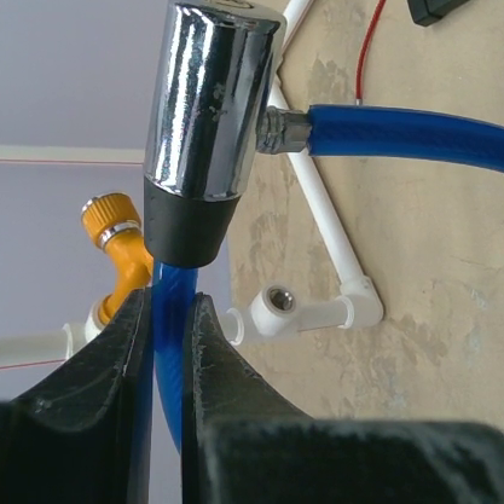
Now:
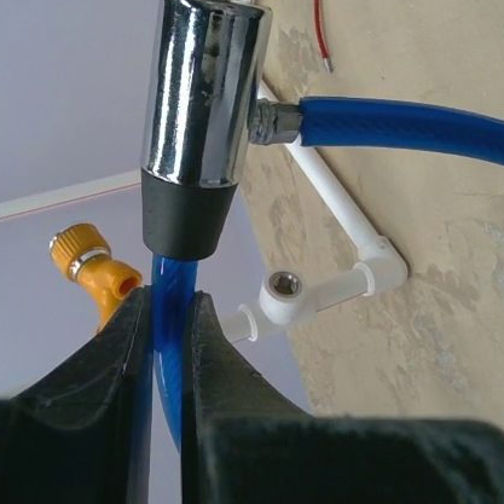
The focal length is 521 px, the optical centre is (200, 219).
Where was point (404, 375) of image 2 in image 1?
[349, 408]
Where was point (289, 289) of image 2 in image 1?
[282, 305]
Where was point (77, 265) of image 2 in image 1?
[109, 234]
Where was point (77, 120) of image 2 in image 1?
[88, 84]
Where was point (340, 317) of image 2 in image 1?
[298, 340]
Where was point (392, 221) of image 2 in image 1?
[380, 265]
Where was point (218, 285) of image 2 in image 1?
hidden
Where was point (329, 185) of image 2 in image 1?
[328, 216]
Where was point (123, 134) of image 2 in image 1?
[129, 111]
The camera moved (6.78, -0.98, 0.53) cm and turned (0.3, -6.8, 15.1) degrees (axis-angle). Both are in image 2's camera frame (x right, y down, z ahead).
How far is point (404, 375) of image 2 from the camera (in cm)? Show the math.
In image 1: (349, 408)
Lens distortion: small
Without the rotation = (349, 408) rotated by (-0.3, 6.8, -15.1) degrees = (466, 364)
Shift in x = 466 − 404 = 62 px
Pixels from centre = 466 − 200 = 266 px
Depth = (focal length × move right − pixels from centre × move ahead) ÷ shift = (521 × 6.78 − 266 × 0.53) ÷ 62 = (3532.38 − 140.98) ÷ 62 = 3391.4 ÷ 62 = 54.7 cm
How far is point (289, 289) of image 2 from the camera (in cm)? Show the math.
In image 1: (282, 305)
Lens distortion: small
Without the rotation = (282, 305) rotated by (-0.3, 6.8, -15.1) degrees = (367, 277)
Shift in x = 367 − 289 = 78 px
Pixels from centre = 367 − 200 = 167 px
Depth = (focal length × move right − pixels from centre × move ahead) ÷ shift = (521 × 6.78 − 167 × 0.53) ÷ 78 = (3532.38 − 88.51) ÷ 78 = 3443.87 ÷ 78 = 44.2 cm
